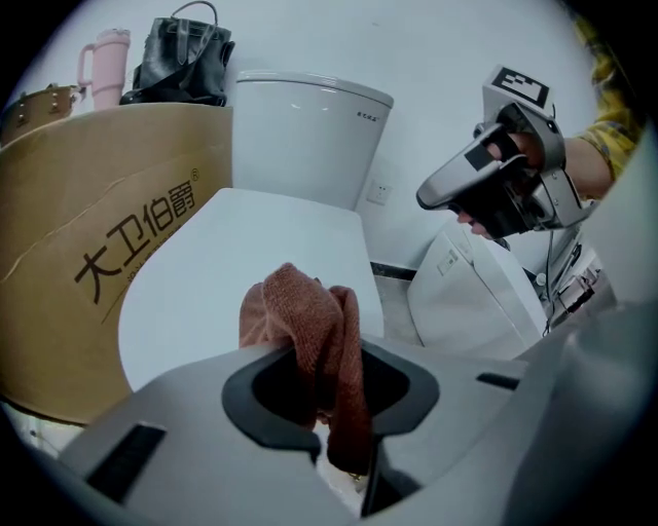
Operator: Find the depth of the spot at pixel x=328, y=254.
Robot: ~0.262 m
Operator: Estimate depth: the spot at pixel x=225, y=173.
Robot: ~0.424 m
Operator: So how far away from us is the spot at pixel x=454, y=333 in this picture?
Robot: ~0.464 m
Operator: Looking at this photo, is the spot at pixel x=256, y=133 farther from the camera than the spot at pixel x=251, y=177?
Robot: no
Operator: ok so the spot at pixel x=360, y=210 and the spot at pixel x=318, y=209, which one is further away from the camera in this shot
Robot: the spot at pixel x=360, y=210
